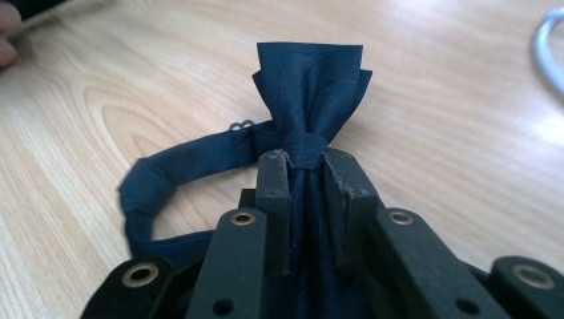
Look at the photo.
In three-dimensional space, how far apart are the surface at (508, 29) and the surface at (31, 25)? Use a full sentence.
The direct distance between the surface at (508, 29) and the surface at (31, 25) works out to 373 mm.
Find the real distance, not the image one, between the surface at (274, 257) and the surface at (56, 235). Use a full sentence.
The surface at (274, 257) and the surface at (56, 235) are 114 mm apart.
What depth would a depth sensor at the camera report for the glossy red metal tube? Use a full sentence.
I can't tell, because I don't see any glossy red metal tube.
